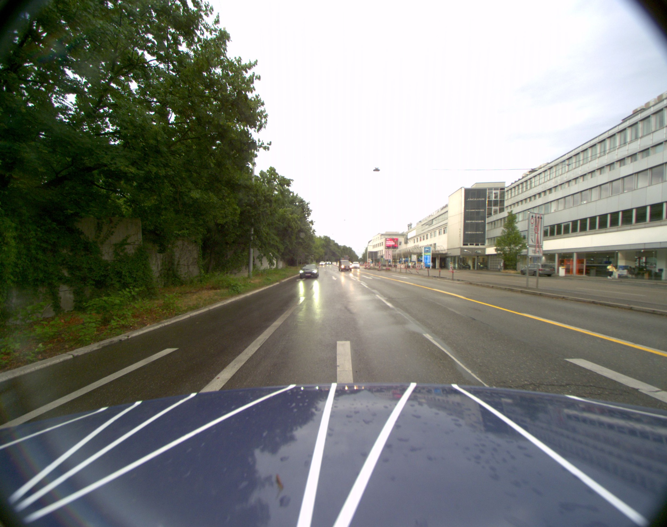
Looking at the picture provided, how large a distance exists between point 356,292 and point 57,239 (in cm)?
1101

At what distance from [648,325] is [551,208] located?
127 feet

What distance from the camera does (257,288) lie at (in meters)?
14.2

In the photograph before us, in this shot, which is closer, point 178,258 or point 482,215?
point 178,258

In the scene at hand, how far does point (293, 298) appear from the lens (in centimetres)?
1115

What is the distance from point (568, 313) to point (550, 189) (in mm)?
46386

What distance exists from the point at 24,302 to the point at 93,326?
2.98 metres

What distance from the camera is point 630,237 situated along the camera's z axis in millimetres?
23534

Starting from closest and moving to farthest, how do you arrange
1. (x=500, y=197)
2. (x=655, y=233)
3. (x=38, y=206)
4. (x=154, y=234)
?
(x=38, y=206) → (x=154, y=234) → (x=655, y=233) → (x=500, y=197)

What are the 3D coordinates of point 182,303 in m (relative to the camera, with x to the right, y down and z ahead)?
(-5.88, 1.44, 9.05)

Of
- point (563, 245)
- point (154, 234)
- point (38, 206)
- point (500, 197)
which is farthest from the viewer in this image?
point (500, 197)

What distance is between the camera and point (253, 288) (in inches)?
545

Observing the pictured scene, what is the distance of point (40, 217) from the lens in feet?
21.5

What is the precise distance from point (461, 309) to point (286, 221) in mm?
24883

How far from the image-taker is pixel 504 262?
47100 millimetres

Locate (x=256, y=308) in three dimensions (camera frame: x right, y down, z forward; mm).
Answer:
(-2985, 1637, 8982)

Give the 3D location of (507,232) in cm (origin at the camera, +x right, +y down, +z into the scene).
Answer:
(2843, -557, 3861)

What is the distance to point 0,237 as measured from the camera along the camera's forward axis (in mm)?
4487

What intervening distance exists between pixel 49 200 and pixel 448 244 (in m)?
66.8

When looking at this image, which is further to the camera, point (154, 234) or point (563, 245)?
point (563, 245)

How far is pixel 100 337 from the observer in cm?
553

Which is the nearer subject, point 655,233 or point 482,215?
point 655,233

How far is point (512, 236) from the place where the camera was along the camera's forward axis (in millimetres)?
37605
